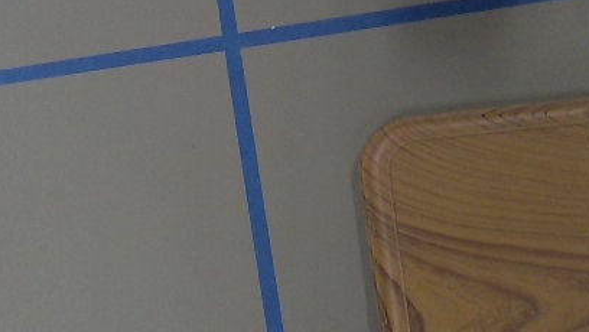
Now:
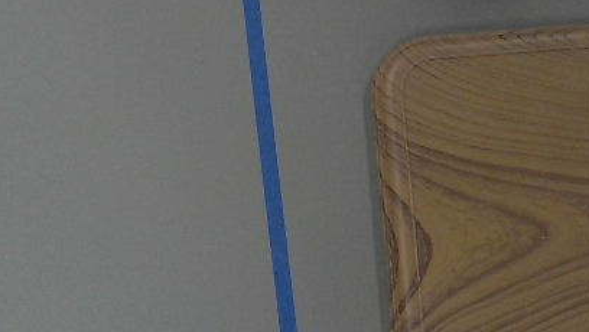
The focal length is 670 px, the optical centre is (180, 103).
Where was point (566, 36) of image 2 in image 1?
[547, 114]
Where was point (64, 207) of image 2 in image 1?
[63, 294]
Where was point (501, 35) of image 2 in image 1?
[483, 114]
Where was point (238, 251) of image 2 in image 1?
out of view
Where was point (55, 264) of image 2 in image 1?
out of view
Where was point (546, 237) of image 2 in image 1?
[536, 312]
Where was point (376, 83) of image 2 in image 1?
[363, 164]
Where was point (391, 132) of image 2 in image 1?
[380, 213]
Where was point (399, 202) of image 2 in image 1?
[390, 282]
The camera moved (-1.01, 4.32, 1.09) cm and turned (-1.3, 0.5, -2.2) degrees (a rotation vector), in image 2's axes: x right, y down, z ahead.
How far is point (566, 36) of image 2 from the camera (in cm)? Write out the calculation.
Same point in image 1: (547, 114)
Lens distortion: small
Without the rotation = (547, 114) rotated by (1.3, -0.5, 2.2) degrees = (539, 113)
Disparity in y = 113 - 36 = 77 px
Pixels from centre = 113 - 103 = 10 px
Depth = (focal length * move down - pixels from centre * move ahead) / disparity = (670 * 4.32 - 10 * 1.09) / 77 = (2894.4 - 10.9) / 77 = 2883.5 / 77 = 37.4 cm
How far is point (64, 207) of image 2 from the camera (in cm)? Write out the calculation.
Same point in image 1: (63, 294)
Lens distortion: small
Without the rotation = (63, 294) rotated by (1.3, -0.5, 2.2) degrees = (51, 273)
Disparity in y = 273 - 207 = 66 px
Pixels from centre = 273 - 103 = 170 px
Depth = (focal length * move down - pixels from centre * move ahead) / disparity = (670 * 4.32 - 170 * 1.09) / 66 = (2894.4 - 185.3) / 66 = 2709.1 / 66 = 41.0 cm
